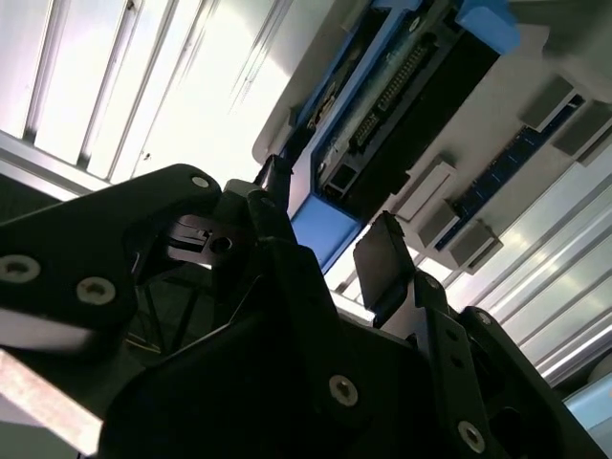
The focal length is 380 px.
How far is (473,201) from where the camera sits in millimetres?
280

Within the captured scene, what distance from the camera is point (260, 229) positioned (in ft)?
0.324

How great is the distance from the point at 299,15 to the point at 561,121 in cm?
18.0

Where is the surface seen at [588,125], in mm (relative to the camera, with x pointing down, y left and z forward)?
(-69, -192, 254)

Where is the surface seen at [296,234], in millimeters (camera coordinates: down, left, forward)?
(2, 3, 135)

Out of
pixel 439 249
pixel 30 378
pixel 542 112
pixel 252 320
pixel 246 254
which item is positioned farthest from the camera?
pixel 439 249

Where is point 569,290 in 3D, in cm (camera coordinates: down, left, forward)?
(5.9, -25.1, 35.5)

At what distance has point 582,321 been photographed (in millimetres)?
376

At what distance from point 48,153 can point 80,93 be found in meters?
0.058

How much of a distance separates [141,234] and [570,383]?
502 millimetres

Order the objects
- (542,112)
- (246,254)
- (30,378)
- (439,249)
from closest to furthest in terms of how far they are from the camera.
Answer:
(30,378)
(246,254)
(542,112)
(439,249)

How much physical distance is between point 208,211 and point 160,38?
203 mm

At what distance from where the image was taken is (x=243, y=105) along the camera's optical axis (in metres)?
0.270

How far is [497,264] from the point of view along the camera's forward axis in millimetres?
341

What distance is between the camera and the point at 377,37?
14.5 centimetres

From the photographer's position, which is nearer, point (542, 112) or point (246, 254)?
point (246, 254)

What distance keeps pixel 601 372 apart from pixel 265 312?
1.465 feet

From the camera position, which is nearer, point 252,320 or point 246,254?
point 252,320

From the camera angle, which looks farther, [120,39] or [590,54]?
[120,39]

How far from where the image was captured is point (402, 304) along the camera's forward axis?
11.5 cm

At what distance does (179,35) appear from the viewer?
9.73 inches

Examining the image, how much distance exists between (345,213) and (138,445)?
0.311 ft

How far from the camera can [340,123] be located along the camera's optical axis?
0.455 feet
